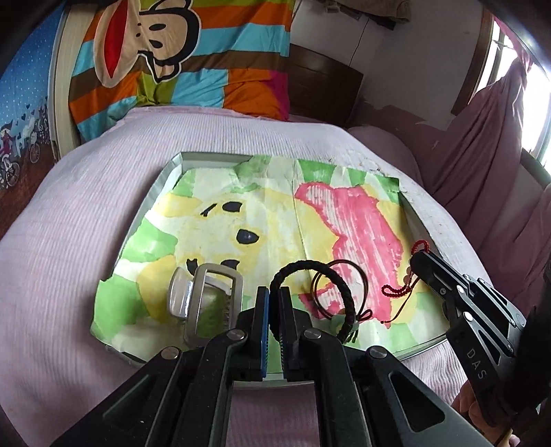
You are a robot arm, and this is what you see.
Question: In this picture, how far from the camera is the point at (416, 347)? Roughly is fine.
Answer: about 158 millimetres

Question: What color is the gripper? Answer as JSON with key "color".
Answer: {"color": "black"}

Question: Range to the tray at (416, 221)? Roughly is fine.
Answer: about 264 millimetres

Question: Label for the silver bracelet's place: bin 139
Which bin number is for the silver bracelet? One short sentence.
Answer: The silver bracelet goes in bin 139.

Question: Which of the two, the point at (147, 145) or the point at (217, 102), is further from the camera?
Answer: the point at (217, 102)

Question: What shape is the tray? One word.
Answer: Rectangular

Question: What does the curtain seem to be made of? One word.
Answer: Fabric

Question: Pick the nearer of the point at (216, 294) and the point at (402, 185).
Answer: the point at (216, 294)

